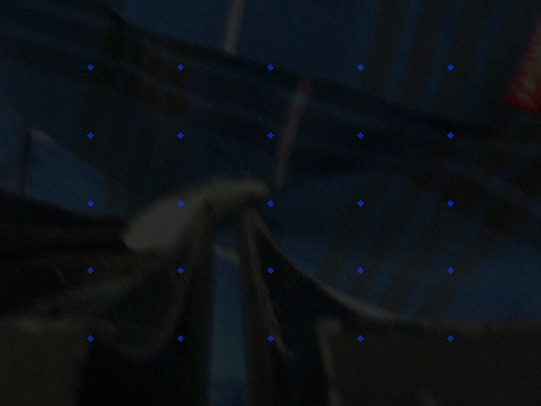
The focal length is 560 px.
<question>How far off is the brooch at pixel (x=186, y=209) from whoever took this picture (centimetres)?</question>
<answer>14.3 cm</answer>
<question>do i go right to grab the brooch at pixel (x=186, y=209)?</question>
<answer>nope</answer>
